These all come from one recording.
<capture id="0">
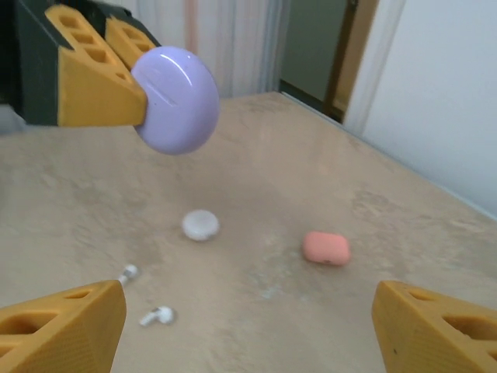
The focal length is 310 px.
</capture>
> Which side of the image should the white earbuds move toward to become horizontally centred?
Right
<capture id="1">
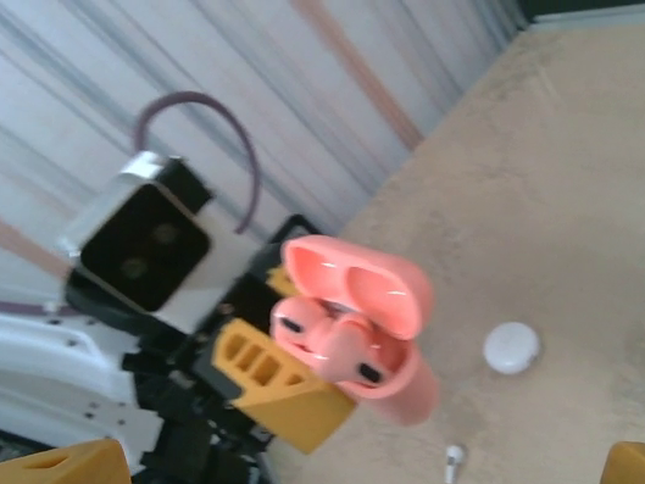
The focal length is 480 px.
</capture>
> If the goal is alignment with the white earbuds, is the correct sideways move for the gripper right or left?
Right
